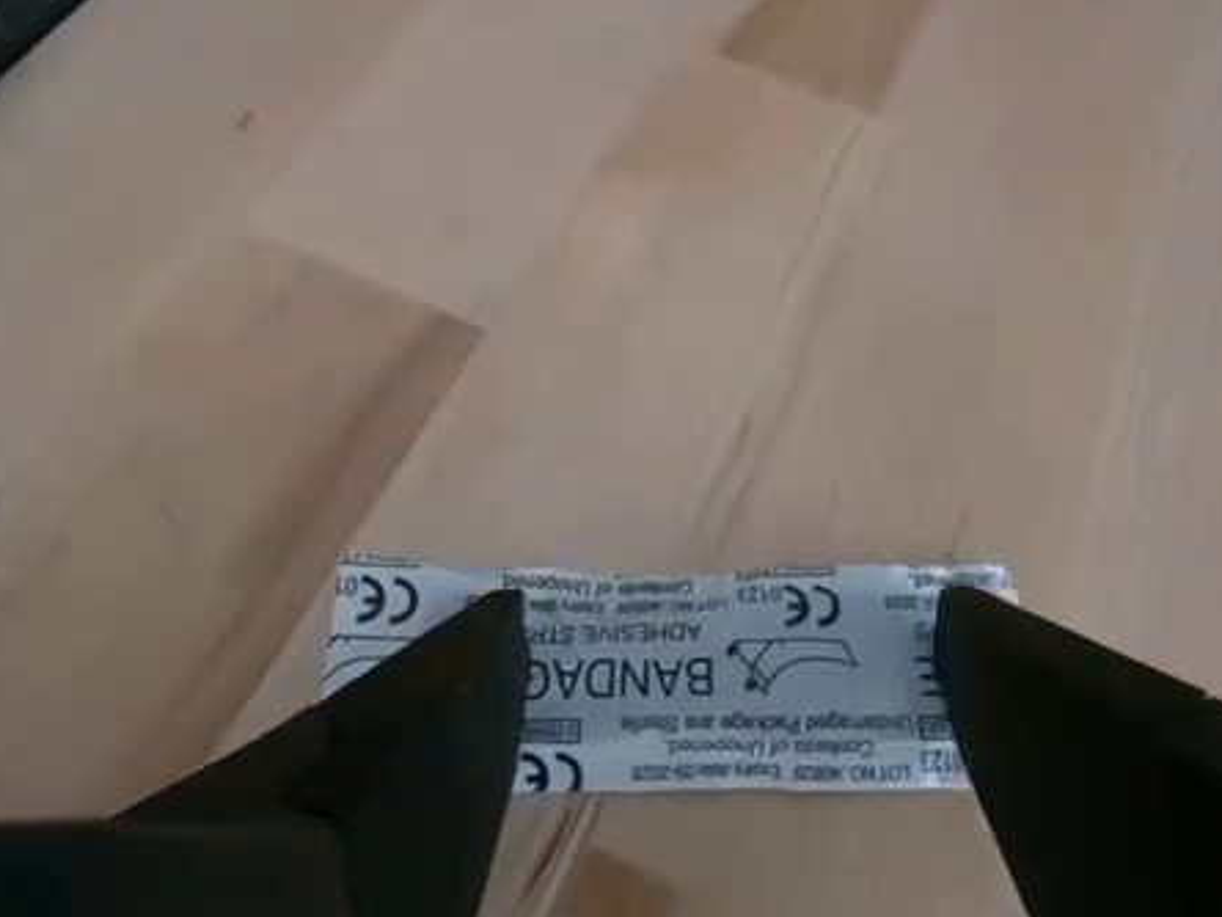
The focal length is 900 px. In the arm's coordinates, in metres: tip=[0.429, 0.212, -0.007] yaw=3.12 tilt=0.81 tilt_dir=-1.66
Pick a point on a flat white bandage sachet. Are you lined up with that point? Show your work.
Flat white bandage sachet: at (672, 681)
Spot straight below the gripper: (750, 621)
Error right in the image ~ -0.010 m
Error up in the image ~ -0.008 m
Image right, in the arm's axes = (cos(yaw), sin(yaw)) = (cos(3.12), sin(3.12)) = (-1.000, 0.022)
Image up, in the arm's axes = (-sin(yaw), cos(yaw)) = (-0.022, -1.000)
Move = error right * image right + error up * image up = -0.010 * (-1.000, 0.022) + (-0.008) * (-0.022, -1.000) = (0.010, 0.008) m
New position = tip + move = (0.429, 0.212) + (0.010, 0.008) = (0.439, 0.220) m
Distance to move = sqrt(0.010**2 + 0.008**2) = 0.013 m
Lined up (within 0.02 m)? 0.013 < 0.02, so yes
